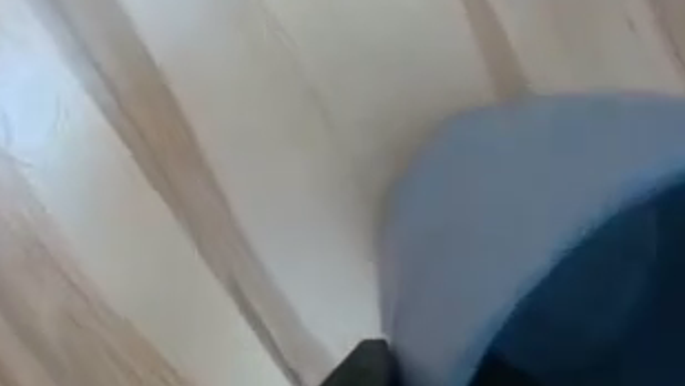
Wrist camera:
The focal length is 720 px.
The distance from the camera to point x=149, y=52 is sixteen centimetres.
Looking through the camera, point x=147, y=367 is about eighteen centimetres away.
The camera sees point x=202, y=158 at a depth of seventeen centimetres.
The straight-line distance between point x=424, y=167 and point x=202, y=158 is five centimetres.
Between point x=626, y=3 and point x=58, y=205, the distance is fourteen centimetres.
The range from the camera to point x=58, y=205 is seventeen centimetres.
